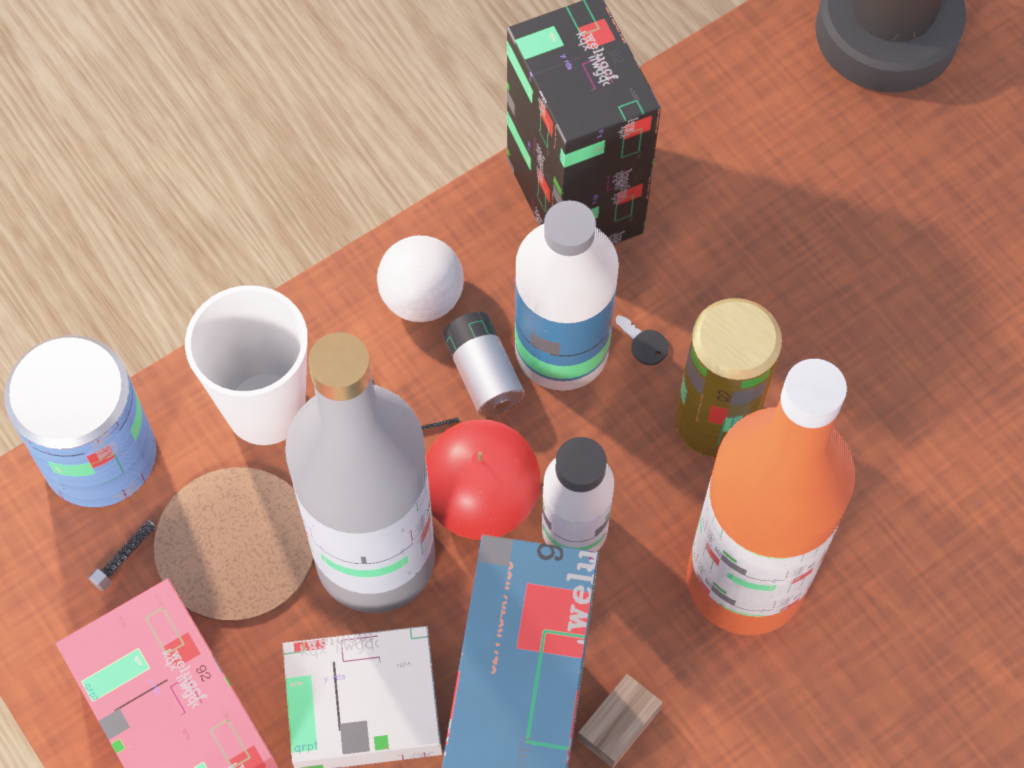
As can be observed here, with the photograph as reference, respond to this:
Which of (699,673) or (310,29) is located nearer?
(699,673)

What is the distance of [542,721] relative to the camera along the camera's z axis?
0.99 meters

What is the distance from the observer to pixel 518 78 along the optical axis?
1240mm

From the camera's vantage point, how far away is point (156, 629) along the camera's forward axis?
3.821 feet

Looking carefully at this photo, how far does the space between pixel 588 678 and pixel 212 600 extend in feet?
0.79

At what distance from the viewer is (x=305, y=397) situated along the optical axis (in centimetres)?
127.2

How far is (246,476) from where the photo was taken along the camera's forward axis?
1.27m

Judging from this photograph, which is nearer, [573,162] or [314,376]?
[314,376]

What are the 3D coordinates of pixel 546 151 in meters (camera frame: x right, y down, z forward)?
(0.022, -0.146, 1.241)

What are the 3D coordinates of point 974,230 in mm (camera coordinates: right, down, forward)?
(315, -105, 1346)

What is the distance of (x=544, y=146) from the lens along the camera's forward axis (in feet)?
4.07

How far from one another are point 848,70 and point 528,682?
57.9cm

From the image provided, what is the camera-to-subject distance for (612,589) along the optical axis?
1242 millimetres

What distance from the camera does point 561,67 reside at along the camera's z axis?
1.21 m

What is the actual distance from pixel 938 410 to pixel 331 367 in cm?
48.8

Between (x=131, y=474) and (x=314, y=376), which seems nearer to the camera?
(x=314, y=376)

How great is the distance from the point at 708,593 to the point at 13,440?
108.0 centimetres
